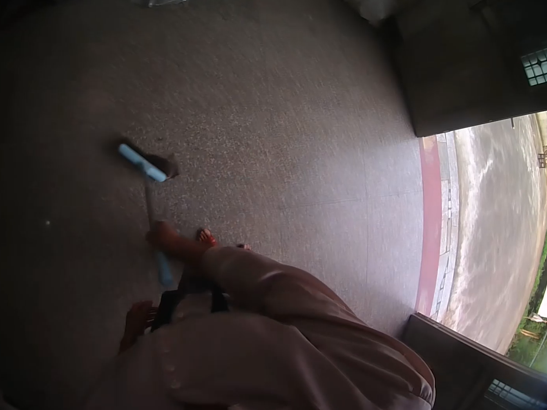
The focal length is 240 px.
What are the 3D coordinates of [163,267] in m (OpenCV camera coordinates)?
(-0.211, 0.126, 0.427)

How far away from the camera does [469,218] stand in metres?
2.15

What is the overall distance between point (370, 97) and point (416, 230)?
107.2cm

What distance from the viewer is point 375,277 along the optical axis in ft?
5.19

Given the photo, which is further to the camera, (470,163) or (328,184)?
(470,163)

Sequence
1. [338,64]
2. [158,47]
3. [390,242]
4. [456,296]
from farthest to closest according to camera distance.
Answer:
[456,296], [390,242], [338,64], [158,47]

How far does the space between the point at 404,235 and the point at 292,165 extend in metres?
1.04

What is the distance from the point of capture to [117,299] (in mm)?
1155

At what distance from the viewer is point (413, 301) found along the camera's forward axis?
1.76m

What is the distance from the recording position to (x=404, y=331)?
1.82 m

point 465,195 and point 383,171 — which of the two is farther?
point 465,195

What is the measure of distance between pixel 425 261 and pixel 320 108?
155.5 cm

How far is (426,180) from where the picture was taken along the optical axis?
1689mm

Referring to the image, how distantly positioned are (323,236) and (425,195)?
99.7 centimetres

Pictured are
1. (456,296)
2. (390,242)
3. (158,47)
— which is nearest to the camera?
(158,47)

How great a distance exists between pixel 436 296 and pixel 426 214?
0.95m

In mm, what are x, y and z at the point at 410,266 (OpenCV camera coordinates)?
(1136, 516, 1709)

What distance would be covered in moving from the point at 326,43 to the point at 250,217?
1.32 meters

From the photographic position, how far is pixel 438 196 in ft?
5.71

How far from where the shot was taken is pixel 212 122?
48.64 inches

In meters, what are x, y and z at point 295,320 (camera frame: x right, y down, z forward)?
(0.027, 0.133, 0.255)

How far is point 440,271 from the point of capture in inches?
73.48

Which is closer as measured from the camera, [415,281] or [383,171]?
[383,171]
